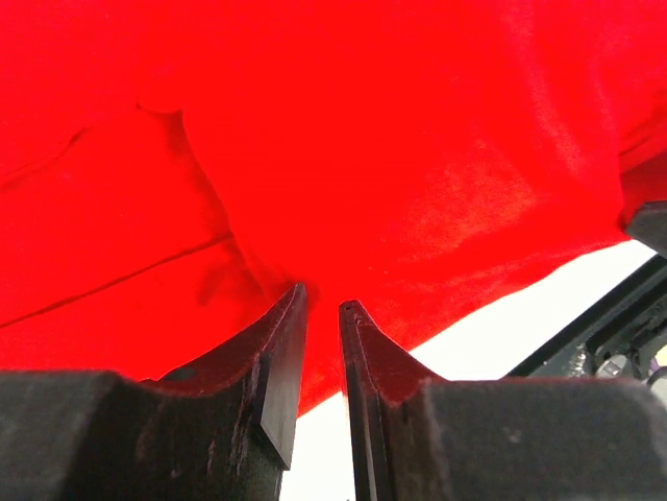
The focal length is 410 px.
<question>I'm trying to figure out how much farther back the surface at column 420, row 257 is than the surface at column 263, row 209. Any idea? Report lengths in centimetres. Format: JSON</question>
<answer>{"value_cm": 3.5}</answer>
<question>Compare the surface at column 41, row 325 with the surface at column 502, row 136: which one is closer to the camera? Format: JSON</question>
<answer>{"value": "surface at column 41, row 325"}</answer>
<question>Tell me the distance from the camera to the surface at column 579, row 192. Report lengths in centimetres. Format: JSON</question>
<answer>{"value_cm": 17.6}</answer>
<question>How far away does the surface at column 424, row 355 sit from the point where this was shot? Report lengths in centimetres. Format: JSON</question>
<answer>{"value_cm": 22.2}</answer>
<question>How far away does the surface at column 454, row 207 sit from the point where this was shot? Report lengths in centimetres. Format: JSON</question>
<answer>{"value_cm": 16.8}</answer>
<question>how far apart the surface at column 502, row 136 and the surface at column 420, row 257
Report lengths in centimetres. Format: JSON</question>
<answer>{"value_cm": 5.8}</answer>
